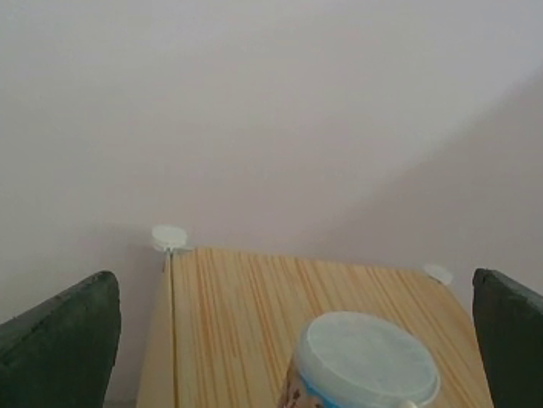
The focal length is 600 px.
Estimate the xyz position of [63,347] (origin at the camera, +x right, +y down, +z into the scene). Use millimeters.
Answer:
(-40, 28, 116)

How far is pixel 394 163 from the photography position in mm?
753

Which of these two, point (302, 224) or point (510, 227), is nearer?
point (302, 224)

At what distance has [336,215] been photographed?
77.0 centimetres

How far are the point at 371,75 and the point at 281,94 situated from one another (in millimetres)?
109

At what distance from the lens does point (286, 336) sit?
51.1 centimetres

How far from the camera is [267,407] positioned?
1.413 feet

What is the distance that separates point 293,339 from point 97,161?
30.4 cm

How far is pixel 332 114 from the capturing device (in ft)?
2.298

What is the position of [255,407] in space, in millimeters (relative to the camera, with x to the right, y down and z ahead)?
(-11, 146, 426)

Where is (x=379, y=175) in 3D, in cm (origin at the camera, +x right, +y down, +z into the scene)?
(13.8, -3.6, 75.7)

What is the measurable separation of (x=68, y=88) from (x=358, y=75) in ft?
1.033

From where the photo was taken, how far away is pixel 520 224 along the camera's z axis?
2.797 ft

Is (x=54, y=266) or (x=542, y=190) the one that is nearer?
(x=54, y=266)

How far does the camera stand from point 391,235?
80.7 cm

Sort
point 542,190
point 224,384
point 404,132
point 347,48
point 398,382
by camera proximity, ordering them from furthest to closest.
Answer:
point 542,190, point 404,132, point 347,48, point 224,384, point 398,382

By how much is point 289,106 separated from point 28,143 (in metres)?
0.282

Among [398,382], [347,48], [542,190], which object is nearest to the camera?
[398,382]

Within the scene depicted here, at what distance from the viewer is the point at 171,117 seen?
65.8 centimetres

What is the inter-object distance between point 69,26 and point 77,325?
53.3cm

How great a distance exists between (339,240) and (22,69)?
0.426 m

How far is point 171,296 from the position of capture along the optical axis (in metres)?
0.521

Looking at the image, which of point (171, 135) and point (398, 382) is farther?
point (171, 135)
